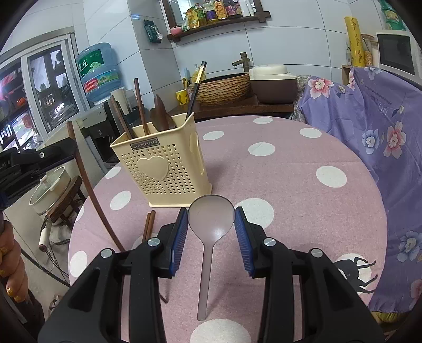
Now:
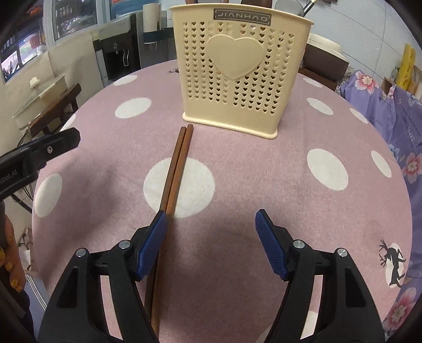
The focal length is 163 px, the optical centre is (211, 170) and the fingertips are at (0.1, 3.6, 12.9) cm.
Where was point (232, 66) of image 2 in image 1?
[156, 174]
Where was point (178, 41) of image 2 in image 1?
[123, 165]
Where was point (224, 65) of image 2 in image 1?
[152, 174]
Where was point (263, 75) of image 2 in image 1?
[174, 173]
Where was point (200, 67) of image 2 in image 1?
[142, 177]
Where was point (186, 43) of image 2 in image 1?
[128, 166]
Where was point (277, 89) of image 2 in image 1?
[187, 178]
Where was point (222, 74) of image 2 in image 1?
[154, 179]
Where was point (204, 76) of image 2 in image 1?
[147, 181]
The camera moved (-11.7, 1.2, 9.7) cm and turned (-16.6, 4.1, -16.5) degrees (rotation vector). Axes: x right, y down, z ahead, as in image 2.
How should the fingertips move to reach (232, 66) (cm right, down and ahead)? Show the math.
Same point in image 1: (156, 174)
Lens distortion: too large to triangulate
Estimated depth ~ 14.0 cm
Right of the camera ~ 2.2 cm
Down from the camera ~ -10.5 cm
Offset = (right, down, depth) - fingertips = (2.2, -10.5, 14.0) - (0.1, 3.6, 12.9) = (2.1, -14.1, 1.1) cm
Would the fingertips close on that exact spot? no
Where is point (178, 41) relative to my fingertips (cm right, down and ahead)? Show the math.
Same point in image 1: (123, 165)
Lens distortion: too large to triangulate
Estimated depth ~ 12.8 cm
Right of the camera ~ -3.5 cm
Down from the camera ~ -13.6 cm
Offset = (right, down, depth) - fingertips = (-3.5, -13.6, 12.8) - (0.1, 3.6, 12.9) = (-3.6, -17.2, -0.1) cm
Would the fingertips close on that exact spot? no
